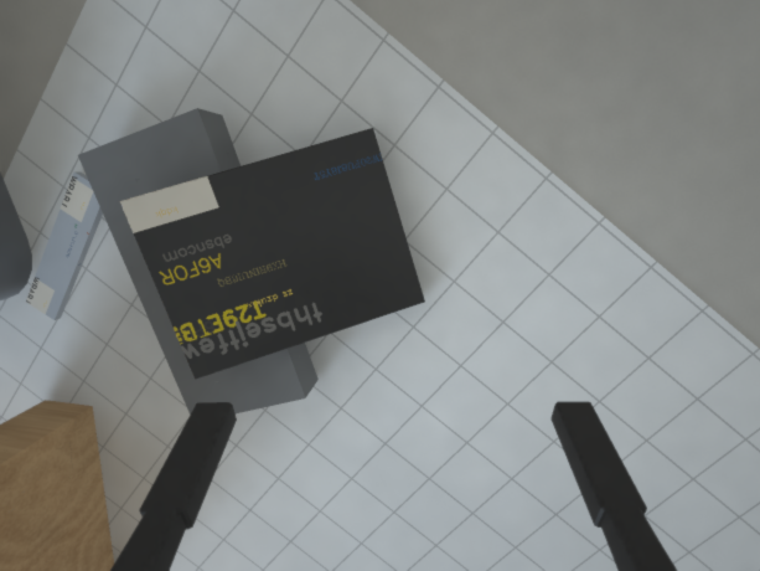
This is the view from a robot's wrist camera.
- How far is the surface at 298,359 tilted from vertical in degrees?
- ~1 deg
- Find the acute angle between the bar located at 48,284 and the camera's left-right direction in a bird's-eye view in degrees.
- ~58 deg
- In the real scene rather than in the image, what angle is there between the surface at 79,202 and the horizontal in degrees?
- ~0 deg
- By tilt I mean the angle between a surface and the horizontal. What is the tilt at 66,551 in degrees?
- ~90 deg
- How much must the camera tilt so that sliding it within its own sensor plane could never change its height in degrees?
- ~18 deg
